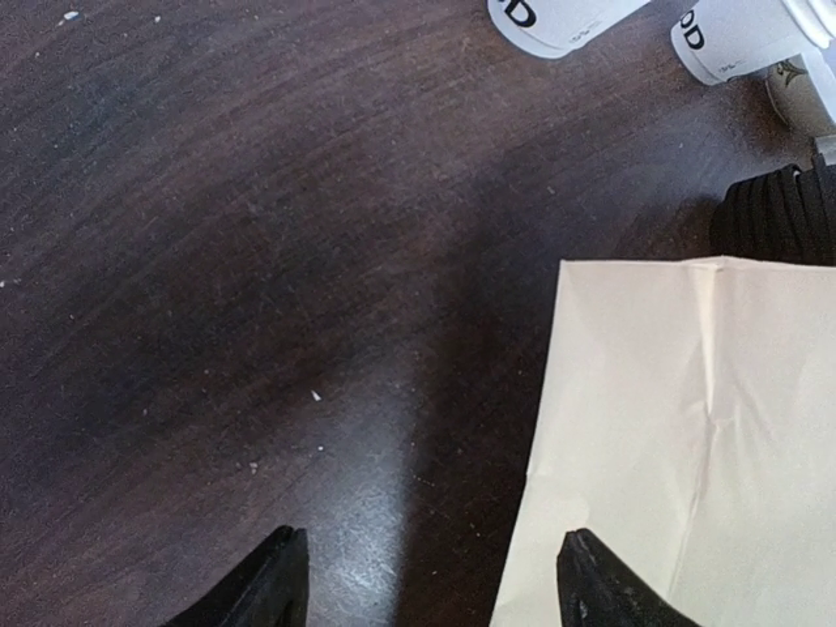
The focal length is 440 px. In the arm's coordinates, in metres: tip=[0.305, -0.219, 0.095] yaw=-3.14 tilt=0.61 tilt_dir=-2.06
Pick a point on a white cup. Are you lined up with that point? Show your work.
White cup: pixel (724, 38)
Spot straight below the gripper: (369, 473)
Error right in the image ≈ 0.234 m
Error up in the image ≈ 0.278 m
Image right, in the arm's axes = (cos(yaw), sin(yaw)) = (cos(-3.14), sin(-3.14)) = (-1.000, -0.002)
Image up, in the arm's axes = (-sin(yaw), cos(yaw)) = (0.002, -1.000)
Move = error right × image right + error up × image up = 0.234 × (-1.000, -0.002) + 0.278 × (0.002, -1.000) = (-0.233, -0.278) m
New position = tip + move = (0.305, -0.219) + (-0.233, -0.278) = (0.072, -0.497) m
Length of the move = √((-0.233)² + (-0.278)²) = 0.363 m
Lined up (within 0.02 m)? 0.363 ≥ 0.02, so no
